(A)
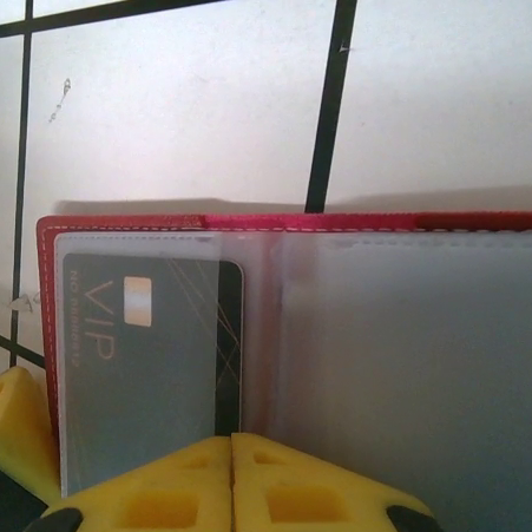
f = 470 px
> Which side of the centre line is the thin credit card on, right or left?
Left.
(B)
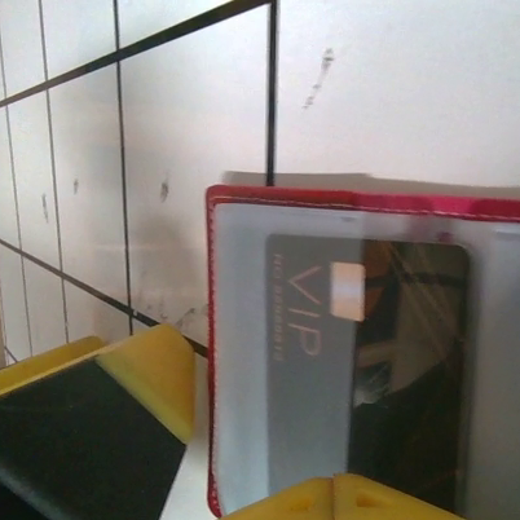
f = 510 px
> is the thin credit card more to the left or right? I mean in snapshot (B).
Right.
